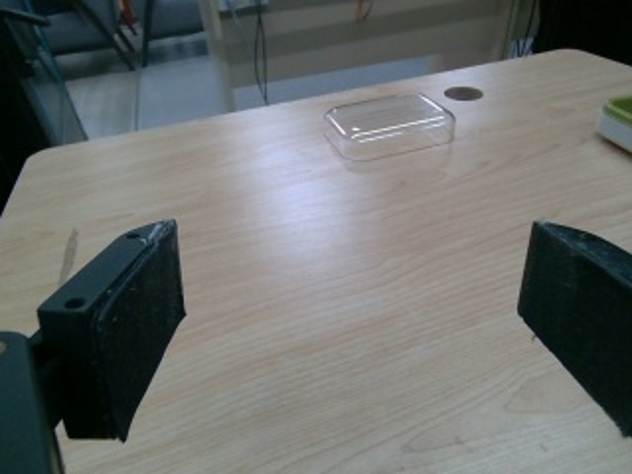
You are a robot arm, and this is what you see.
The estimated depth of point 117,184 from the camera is 45.3cm.
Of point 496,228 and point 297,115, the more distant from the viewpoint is point 297,115.
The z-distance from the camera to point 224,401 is 24.7cm.
